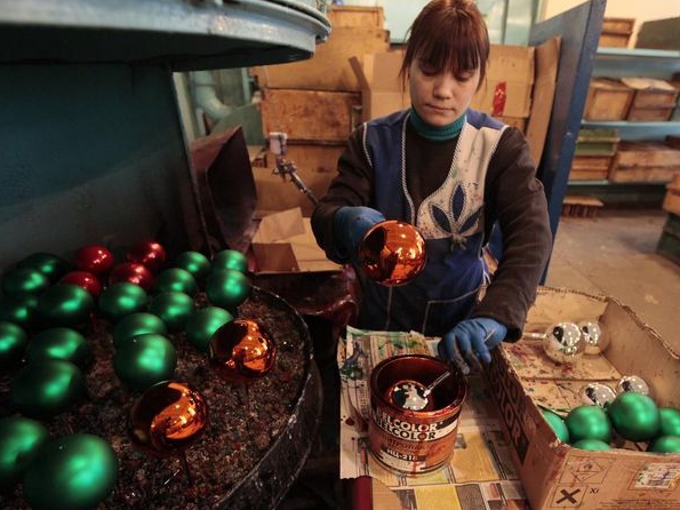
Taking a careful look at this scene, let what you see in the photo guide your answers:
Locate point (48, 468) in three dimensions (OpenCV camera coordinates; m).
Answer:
(-0.29, 0.21, 0.37)

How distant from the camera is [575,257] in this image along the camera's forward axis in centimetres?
258

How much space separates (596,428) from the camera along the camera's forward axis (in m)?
0.60

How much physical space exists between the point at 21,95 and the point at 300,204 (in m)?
1.04

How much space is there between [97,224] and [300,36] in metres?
0.81

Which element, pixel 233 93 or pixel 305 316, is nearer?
pixel 305 316

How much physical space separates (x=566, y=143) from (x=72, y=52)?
1616 millimetres

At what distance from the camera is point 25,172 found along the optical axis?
79cm

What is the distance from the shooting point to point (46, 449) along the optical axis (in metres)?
0.38

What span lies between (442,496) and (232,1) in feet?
2.05

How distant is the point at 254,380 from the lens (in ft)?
1.75

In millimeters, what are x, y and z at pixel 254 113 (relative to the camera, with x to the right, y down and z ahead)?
(-655, -1069, 2866)

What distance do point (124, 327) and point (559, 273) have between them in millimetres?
2445

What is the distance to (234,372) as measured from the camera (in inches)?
20.1

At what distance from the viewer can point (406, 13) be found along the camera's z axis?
285cm

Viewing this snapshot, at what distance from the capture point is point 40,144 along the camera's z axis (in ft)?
2.63

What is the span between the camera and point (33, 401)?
0.48 m

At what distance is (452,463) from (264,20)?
625 mm

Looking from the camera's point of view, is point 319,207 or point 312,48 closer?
point 312,48

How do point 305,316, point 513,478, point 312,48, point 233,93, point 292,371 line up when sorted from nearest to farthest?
point 312,48 < point 513,478 < point 292,371 < point 305,316 < point 233,93

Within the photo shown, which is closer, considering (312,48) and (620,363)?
(312,48)

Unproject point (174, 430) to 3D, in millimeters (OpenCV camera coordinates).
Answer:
(-184, 194, 412)

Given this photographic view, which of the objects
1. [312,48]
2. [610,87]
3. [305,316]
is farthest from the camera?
[610,87]
